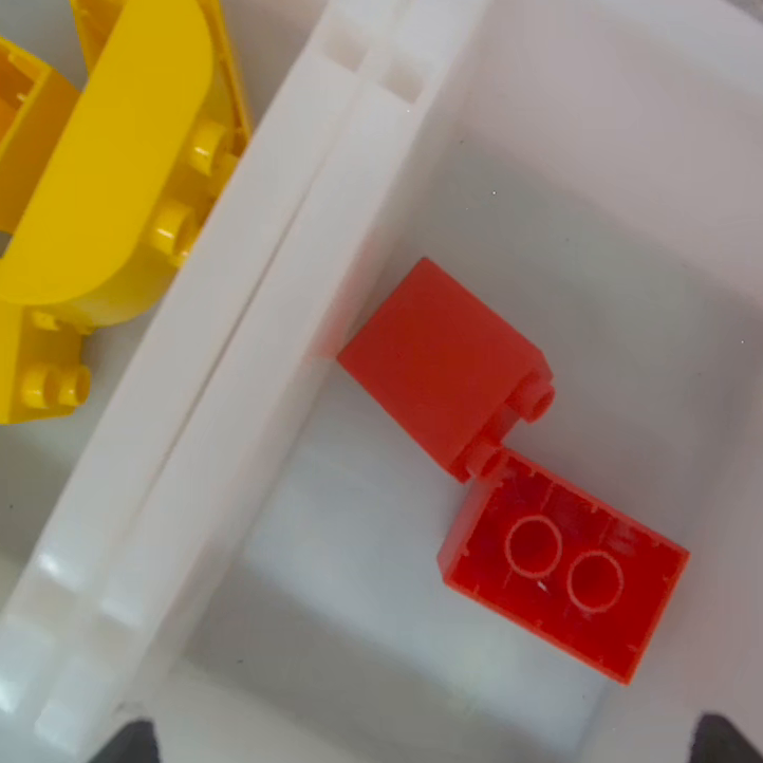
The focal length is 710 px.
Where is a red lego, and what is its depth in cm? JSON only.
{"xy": [543, 551], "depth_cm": 16.2}
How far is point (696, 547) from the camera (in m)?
0.177
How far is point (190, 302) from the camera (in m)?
0.105
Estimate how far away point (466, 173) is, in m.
0.184
